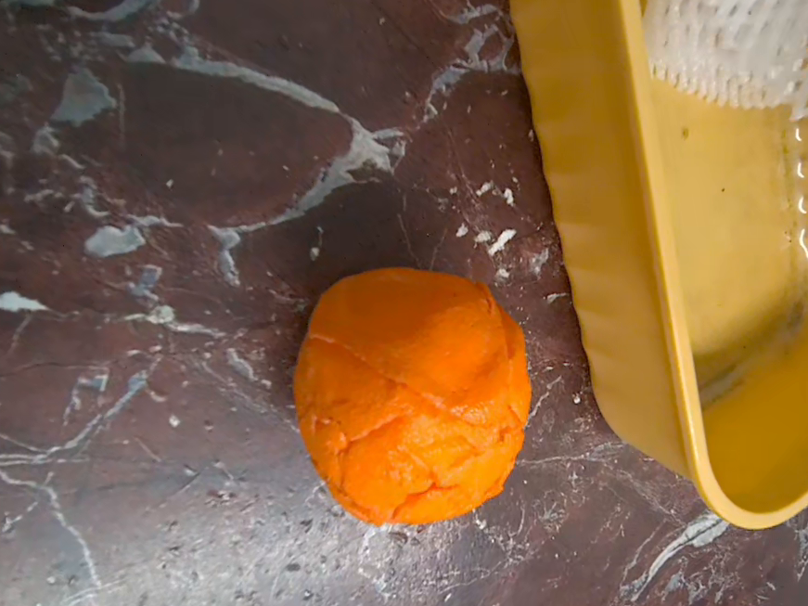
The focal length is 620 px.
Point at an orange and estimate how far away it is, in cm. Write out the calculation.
Location: (413, 393)
Opposite edges: (295, 396), (530, 396)
Size in the image = 530 − 295 = 235 px
Physical size ≈ 6.1 cm
Depth = focal length × physical size ÷ size in the image = 620 × 6.1 ÷ 235 = 16.1 cm
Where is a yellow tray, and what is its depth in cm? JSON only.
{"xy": [765, 245], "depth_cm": 28.7}
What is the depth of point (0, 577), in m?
0.16
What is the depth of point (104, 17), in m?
0.15
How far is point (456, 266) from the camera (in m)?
0.21
